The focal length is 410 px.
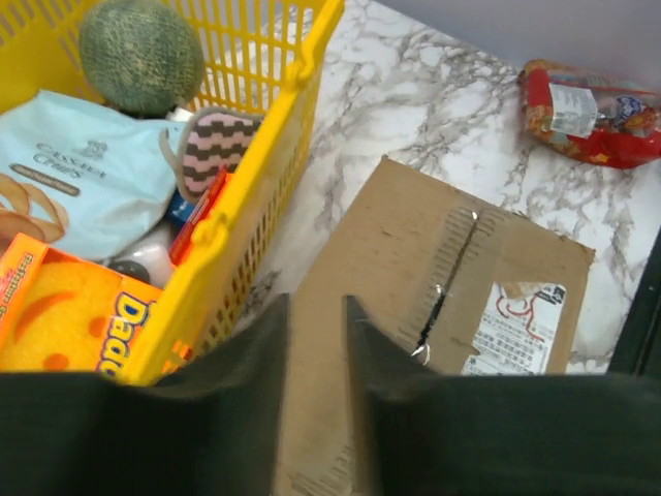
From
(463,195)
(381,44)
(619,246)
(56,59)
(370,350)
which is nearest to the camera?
(370,350)

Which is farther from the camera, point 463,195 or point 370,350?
point 463,195

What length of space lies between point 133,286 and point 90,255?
0.063 meters

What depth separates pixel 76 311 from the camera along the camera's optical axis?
0.897 feet

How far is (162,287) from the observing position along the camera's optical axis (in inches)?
13.49

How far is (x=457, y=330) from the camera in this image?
0.277 m

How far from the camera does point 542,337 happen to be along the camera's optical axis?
0.279 meters

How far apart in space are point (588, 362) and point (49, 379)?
1.799 feet

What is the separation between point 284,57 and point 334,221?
0.204 metres

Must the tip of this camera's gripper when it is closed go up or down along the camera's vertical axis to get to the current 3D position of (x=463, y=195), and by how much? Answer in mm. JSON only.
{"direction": "up", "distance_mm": 66}

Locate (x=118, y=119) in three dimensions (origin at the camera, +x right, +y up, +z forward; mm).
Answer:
(-221, 137, 412)

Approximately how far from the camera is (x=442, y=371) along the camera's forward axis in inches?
10.37

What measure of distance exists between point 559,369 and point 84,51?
0.494 meters

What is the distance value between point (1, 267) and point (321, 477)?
0.235 meters

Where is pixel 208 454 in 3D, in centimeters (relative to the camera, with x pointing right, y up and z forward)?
(-1.8, -2.9, 5.8)

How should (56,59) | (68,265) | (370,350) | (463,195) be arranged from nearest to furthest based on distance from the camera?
(370,350) → (68,265) → (463,195) → (56,59)

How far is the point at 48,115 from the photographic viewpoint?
1.321 ft

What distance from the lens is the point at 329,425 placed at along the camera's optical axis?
0.242 metres

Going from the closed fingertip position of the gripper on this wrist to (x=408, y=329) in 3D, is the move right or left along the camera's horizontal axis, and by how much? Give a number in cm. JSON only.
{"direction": "right", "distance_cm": 5.7}

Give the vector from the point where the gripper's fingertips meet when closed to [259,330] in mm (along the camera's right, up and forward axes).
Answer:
(-13, -2, -42)

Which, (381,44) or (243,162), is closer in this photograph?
(243,162)

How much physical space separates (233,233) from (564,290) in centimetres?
25.2

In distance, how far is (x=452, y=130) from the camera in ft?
2.040

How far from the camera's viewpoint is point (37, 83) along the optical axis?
42.1cm

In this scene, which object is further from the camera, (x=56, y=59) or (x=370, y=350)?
(x=56, y=59)

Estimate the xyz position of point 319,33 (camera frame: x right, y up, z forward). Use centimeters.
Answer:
(-1.1, 18.1, 33.2)

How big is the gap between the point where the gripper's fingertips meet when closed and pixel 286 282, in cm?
34.4
